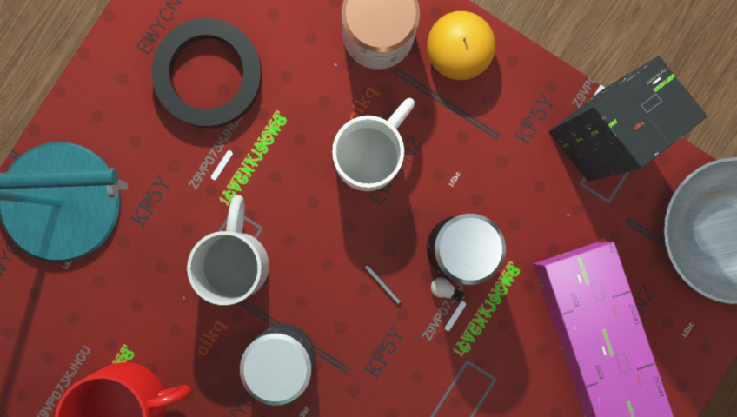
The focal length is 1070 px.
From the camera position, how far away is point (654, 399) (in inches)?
41.19

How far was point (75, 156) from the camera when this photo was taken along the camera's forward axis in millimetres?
1100

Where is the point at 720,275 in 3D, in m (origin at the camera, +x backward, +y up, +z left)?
(-1.108, -0.070, -0.364)

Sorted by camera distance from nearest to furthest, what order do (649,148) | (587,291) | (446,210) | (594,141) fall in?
(649,148) → (594,141) → (587,291) → (446,210)

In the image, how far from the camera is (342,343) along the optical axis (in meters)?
1.112

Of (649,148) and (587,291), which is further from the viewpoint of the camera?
(587,291)

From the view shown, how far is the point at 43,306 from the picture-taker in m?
1.109

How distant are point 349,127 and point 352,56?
96mm

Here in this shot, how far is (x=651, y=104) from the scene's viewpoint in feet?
2.985

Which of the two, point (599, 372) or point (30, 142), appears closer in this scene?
point (599, 372)

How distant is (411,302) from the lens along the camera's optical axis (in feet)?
3.655

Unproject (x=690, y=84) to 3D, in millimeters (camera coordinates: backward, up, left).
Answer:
(-2038, 235, -611)

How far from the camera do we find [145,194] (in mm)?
1114

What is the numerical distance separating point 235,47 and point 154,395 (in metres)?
0.359

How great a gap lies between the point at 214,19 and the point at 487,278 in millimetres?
384

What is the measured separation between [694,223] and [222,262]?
1.612ft

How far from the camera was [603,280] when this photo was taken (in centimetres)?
104.9
